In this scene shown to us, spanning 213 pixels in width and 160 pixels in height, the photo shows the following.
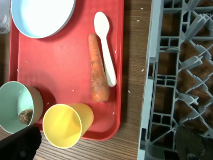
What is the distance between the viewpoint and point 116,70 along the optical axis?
0.298 m

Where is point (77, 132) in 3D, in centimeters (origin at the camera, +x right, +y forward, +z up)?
(-5.9, 29.6, -10.7)

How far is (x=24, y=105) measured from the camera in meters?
0.374

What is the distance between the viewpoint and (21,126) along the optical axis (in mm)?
356

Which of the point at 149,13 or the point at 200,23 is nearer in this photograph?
the point at 200,23

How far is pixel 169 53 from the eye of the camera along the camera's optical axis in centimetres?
27.1

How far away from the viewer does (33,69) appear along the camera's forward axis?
0.367 metres

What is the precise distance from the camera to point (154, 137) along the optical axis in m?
0.274

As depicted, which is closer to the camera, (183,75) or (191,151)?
(191,151)

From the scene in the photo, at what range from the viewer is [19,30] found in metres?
0.358

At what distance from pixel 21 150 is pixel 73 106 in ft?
0.579

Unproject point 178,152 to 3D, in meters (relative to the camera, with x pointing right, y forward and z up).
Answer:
(0.046, 0.091, -0.046)

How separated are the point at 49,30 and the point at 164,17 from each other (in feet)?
0.860

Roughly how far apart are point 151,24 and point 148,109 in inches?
4.42

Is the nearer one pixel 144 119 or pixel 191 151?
pixel 191 151

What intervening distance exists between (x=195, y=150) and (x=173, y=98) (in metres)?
0.196

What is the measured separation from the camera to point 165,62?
273 millimetres
